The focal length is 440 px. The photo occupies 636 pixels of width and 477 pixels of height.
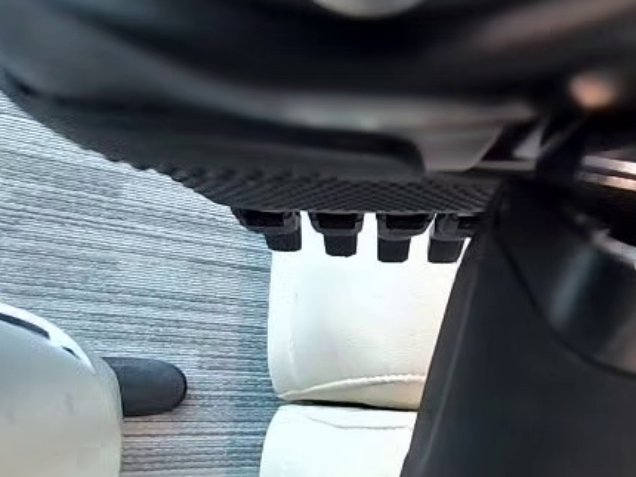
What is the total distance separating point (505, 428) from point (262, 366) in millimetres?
579

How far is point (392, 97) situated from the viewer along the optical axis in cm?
4.8

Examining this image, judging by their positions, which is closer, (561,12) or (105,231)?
(561,12)

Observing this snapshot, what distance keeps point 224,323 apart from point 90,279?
160mm

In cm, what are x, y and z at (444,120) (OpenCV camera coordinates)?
(1.4, -1.3, 4.8)

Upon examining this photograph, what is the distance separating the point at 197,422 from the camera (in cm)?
55.7

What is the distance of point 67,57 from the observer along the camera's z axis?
0.169 ft

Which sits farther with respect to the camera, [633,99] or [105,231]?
[105,231]

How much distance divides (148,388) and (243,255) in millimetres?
205

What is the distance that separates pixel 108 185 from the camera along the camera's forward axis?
1.983 feet

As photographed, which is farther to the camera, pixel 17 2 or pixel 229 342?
pixel 229 342

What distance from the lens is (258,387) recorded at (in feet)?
1.938

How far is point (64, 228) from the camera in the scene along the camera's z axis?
0.578m

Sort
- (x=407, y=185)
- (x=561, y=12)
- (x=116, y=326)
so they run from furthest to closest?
(x=116, y=326), (x=407, y=185), (x=561, y=12)

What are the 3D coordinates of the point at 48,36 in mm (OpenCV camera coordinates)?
(-26, -19, 50)

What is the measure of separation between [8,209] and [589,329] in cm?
65.0

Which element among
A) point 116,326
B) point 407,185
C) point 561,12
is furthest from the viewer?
point 116,326

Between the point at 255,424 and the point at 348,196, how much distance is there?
571 mm

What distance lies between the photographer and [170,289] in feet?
1.937

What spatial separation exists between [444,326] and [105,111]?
0.051m

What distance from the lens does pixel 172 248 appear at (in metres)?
0.605

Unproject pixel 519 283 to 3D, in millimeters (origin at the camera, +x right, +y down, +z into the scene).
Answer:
(23, 5, 49)

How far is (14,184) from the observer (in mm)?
578
